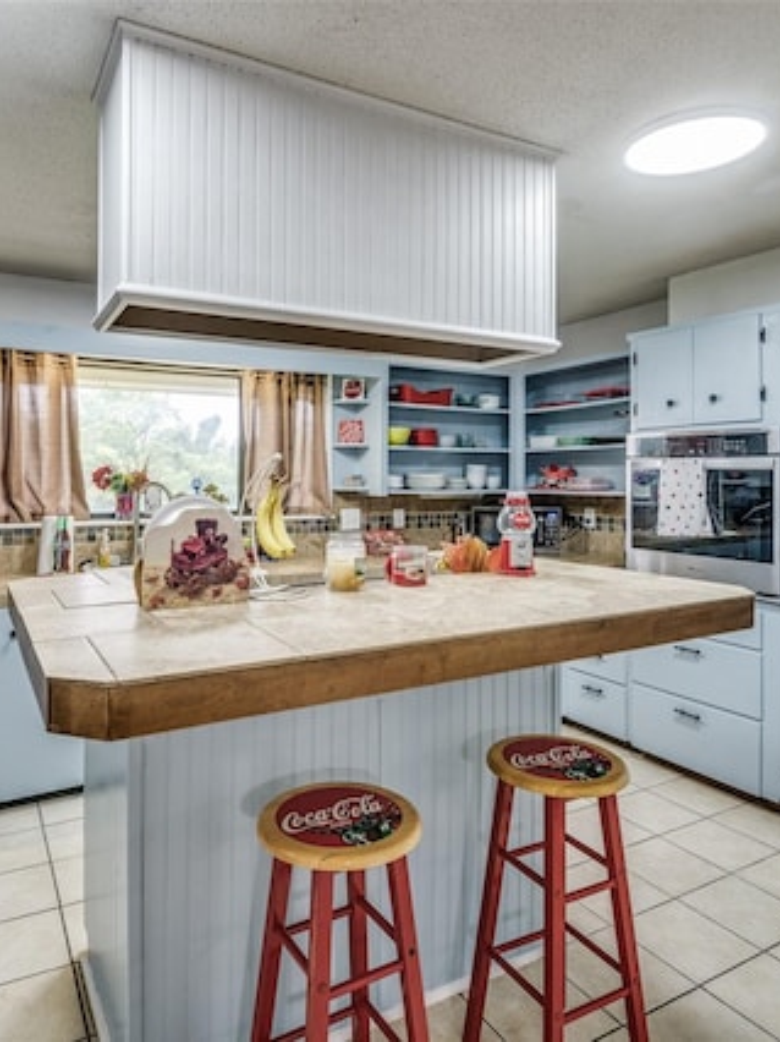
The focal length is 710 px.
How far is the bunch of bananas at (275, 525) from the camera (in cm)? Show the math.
Opposite edges: (267, 481), (278, 560)
Physical size ≈ 23.6 cm
Size in the image = √((278 - 267)² + (560 - 481)²) = 80 px
Distance = focal length × physical size / size in the image = 710 × 23.6 / 80 = 209.4 cm
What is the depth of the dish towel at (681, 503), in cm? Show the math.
Opposite edges: (685, 458), (685, 537)
Physical size ≈ 38.8 cm
Size in the image = 537 - 458 = 79 px
Distance = focal length × physical size / size in the image = 710 × 38.8 / 79 = 348.7 cm
